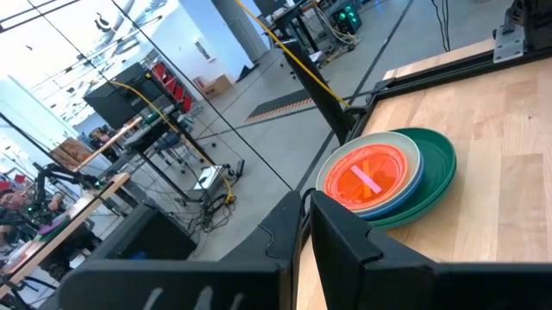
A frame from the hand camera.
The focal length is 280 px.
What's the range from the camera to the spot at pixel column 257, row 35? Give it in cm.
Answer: 686.7 centimeters.
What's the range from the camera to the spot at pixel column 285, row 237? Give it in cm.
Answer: 6.7 centimeters.
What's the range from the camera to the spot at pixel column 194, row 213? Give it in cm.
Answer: 319.0 centimeters.
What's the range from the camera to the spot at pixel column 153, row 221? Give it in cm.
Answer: 241.1 centimeters.
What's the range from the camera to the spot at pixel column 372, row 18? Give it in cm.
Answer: 530.4 centimeters.
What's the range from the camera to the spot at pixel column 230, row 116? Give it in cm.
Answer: 562.4 centimeters.
